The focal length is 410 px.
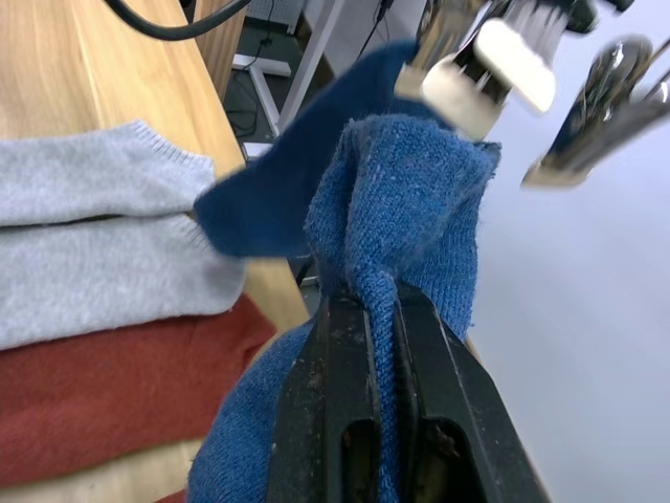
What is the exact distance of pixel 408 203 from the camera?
3.44 inches

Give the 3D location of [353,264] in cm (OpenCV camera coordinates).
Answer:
(0.4, 0.3, 8.6)

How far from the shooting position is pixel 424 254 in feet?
0.317

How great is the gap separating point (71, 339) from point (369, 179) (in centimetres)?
20.0

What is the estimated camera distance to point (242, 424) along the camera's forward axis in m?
0.094

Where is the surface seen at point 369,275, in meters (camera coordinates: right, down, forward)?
(0.007, 0.006, 0.084)

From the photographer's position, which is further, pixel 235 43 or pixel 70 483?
pixel 235 43

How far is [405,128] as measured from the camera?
0.090 metres

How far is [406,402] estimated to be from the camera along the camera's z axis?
6.3cm

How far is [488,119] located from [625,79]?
4.1 cm

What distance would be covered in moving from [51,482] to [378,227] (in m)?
0.207

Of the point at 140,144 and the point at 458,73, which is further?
the point at 140,144

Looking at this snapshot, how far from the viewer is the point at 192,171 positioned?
0.306m

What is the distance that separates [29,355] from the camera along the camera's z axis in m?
0.200

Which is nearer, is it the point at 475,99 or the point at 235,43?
the point at 475,99

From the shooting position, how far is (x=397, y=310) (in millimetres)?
80

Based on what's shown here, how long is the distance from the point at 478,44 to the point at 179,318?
21.6cm

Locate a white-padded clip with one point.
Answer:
[488,64]
